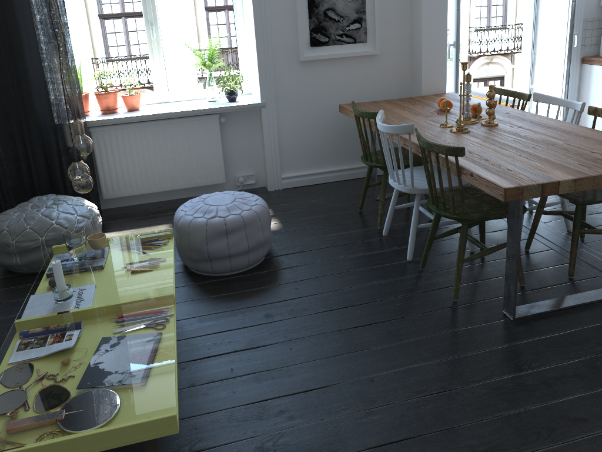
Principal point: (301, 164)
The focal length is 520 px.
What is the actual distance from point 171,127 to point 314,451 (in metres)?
2.89

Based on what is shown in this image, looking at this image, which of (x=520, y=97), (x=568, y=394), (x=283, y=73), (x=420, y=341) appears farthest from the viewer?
(x=283, y=73)

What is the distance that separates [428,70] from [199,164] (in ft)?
6.76

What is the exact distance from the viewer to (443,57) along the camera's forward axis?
4315 mm

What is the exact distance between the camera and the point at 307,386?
2.12 m

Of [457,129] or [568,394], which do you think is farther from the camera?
[457,129]

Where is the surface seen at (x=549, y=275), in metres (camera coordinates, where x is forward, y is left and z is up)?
(2.83, -1.36, -0.61)

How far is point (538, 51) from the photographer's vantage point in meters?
15.2

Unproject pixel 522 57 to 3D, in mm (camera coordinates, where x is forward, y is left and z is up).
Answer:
(5421, -2318, 1111)

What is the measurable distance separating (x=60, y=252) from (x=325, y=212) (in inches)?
344

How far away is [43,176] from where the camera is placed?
3873 millimetres

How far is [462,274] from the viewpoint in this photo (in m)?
2.90

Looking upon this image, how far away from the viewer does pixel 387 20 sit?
432 centimetres

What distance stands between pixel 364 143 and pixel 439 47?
4.30 feet

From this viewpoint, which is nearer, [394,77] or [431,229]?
[431,229]

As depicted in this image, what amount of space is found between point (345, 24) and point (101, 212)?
96.9 inches

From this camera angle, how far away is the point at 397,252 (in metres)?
3.21

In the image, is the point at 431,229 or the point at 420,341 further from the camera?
the point at 431,229

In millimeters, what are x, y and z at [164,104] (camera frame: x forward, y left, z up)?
(4449, 1170, 513)

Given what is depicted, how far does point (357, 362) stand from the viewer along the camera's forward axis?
224cm

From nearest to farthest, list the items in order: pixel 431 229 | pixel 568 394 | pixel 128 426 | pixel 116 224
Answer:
pixel 128 426 → pixel 568 394 → pixel 431 229 → pixel 116 224

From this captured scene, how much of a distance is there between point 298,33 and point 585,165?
2453 mm

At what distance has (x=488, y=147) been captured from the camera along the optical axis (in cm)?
274
